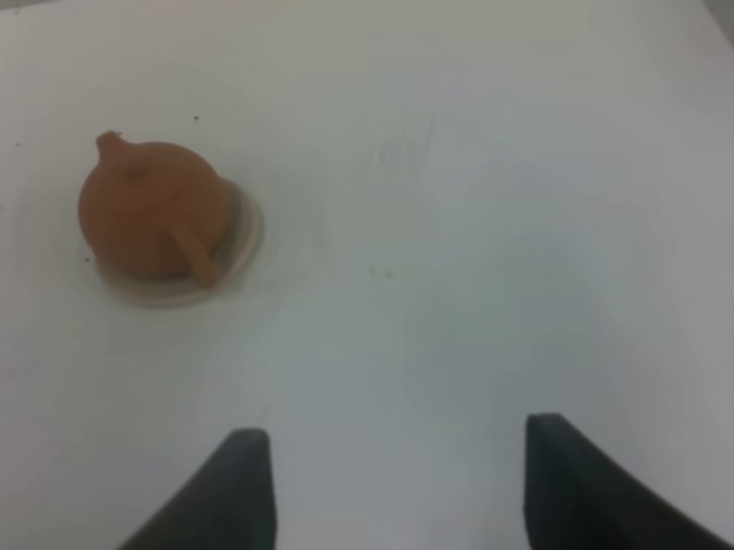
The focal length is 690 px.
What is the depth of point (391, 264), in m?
0.440
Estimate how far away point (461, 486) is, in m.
0.349
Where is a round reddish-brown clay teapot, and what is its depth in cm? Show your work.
Pixel: (154, 212)
Endpoints: (80, 195), (227, 225)
Size in the image = sqrt((227 - 80)**2 + (225 - 195)**2) = 150 px
True size ~ 9.0 cm
Depth = focal length * true size / size in the image = 690 * 9.0 / 150 = 41.4 cm
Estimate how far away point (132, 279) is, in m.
0.457
